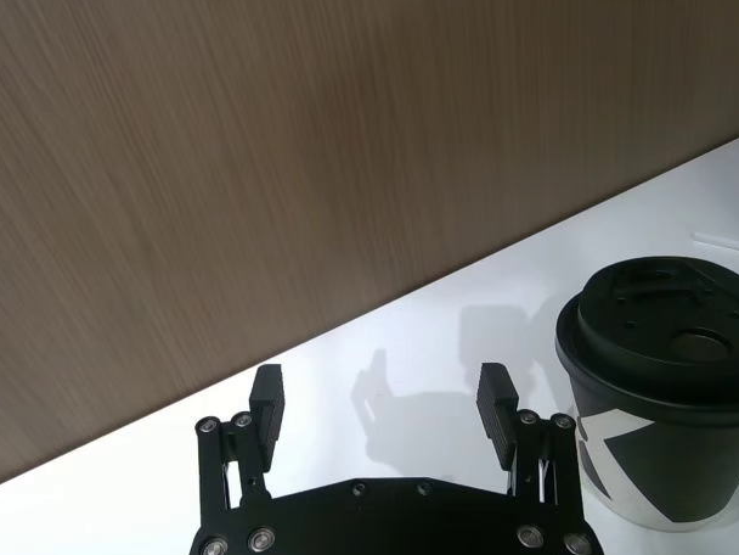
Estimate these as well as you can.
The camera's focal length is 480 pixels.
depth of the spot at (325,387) approx. 0.342 metres
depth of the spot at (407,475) approx. 0.271 metres
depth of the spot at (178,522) approx. 0.270 metres
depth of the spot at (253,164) approx. 0.336 metres
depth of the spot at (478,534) approx. 0.110 metres
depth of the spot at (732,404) approx. 0.160 metres
